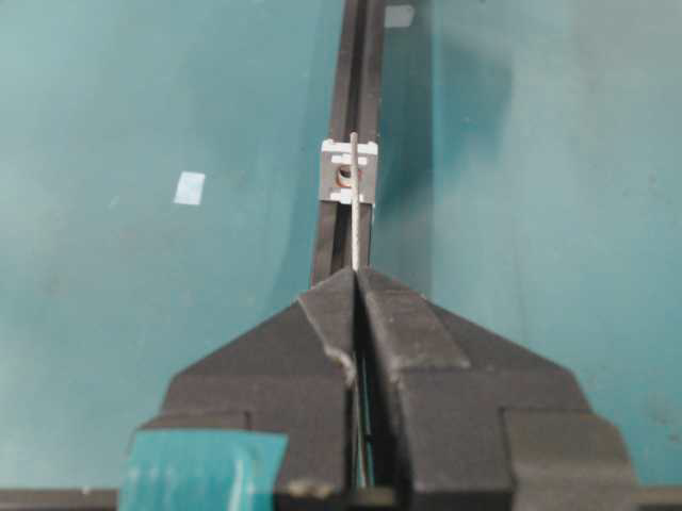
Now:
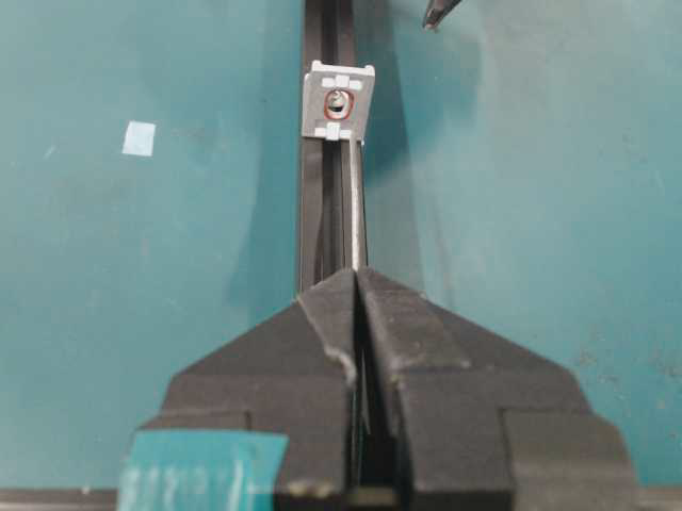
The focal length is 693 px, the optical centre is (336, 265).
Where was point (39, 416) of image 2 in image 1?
[93, 440]
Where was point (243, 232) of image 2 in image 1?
[273, 277]
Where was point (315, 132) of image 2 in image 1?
[331, 196]
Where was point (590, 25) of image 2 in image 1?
[633, 57]
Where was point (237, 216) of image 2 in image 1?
[269, 262]
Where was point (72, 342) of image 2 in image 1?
[123, 375]
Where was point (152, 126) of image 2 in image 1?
[202, 176]
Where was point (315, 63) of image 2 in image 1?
[326, 142]
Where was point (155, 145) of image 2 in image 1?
[203, 194]
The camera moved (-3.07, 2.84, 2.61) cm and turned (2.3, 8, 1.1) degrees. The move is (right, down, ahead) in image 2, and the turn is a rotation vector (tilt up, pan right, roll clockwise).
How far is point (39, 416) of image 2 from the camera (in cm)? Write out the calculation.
In image 1: (93, 440)
Lens distortion: small
Without the rotation = (93, 440) rotated by (-2.3, -8, -1.1) degrees = (-22, 488)
Parallax in y = 488 - 416 = 72 px
Pixels from centre = 488 - 265 = 223 px
Depth = (focal length * move down - pixels from centre * move ahead) / parallax = (693 * 2.84 - 223 * 2.61) / 72 = (1968.12 - 582.03) / 72 = 1386.09 / 72 = 19.3 cm
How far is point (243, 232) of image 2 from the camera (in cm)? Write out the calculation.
In image 1: (273, 277)
Lens distortion: small
Without the rotation = (273, 277) rotated by (-2.3, -8, -1.1) degrees = (174, 308)
Parallax in y = 308 - 232 = 76 px
Pixels from centre = 308 - 265 = 43 px
Depth = (focal length * move down - pixels from centre * move ahead) / parallax = (693 * 2.84 - 43 * 2.61) / 76 = (1968.12 - 112.23) / 76 = 1855.89 / 76 = 24.4 cm
